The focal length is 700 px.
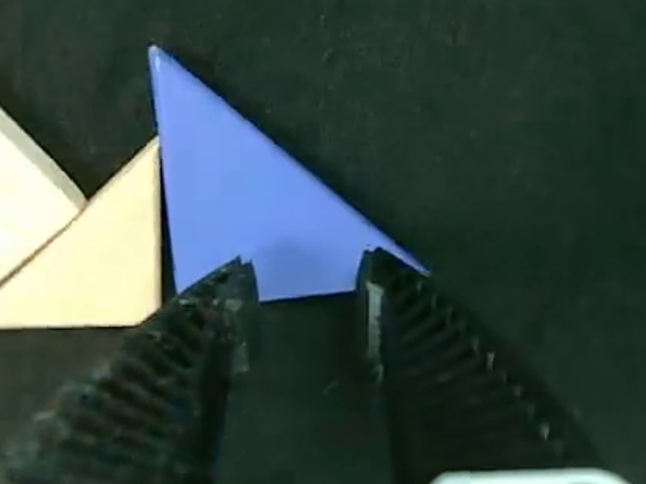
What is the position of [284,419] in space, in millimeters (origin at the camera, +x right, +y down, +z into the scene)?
(-9, 39, 159)

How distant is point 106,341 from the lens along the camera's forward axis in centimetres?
14.2

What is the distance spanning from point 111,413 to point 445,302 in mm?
54

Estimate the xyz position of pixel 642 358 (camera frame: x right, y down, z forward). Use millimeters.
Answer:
(77, 28, 175)

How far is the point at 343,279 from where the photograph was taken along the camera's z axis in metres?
0.141

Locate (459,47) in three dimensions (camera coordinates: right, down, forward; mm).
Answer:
(27, -38, 136)

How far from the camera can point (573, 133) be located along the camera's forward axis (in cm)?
14.9

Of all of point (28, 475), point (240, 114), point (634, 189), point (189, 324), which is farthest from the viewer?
point (634, 189)

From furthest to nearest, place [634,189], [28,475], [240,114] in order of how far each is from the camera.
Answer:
[634,189]
[240,114]
[28,475]

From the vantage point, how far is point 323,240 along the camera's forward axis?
137mm

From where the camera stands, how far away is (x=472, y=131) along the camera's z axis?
14.4cm

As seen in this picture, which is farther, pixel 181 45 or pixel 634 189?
pixel 634 189

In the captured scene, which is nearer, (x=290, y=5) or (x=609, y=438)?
(x=290, y=5)

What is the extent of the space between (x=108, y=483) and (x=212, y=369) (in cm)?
2.6

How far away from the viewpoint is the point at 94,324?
135mm

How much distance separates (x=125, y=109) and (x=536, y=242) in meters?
0.091

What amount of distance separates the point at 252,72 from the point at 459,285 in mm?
65

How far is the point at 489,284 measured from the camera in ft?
0.518

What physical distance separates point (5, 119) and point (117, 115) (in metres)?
0.019

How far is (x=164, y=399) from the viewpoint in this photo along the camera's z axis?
0.097m

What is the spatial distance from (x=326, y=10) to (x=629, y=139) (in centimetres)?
7.3

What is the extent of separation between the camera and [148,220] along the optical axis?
0.130 metres
